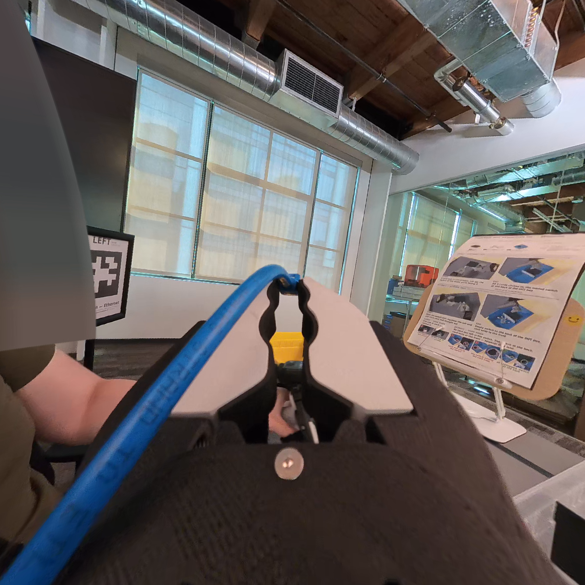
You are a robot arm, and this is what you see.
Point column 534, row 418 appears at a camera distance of 2.3 m.
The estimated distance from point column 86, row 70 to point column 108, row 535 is 1.8 m.
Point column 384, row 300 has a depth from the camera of 4.0 m.
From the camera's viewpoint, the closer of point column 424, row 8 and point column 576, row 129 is point column 424, row 8.
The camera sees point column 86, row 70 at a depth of 1.1 m.
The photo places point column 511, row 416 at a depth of 2.3 m.
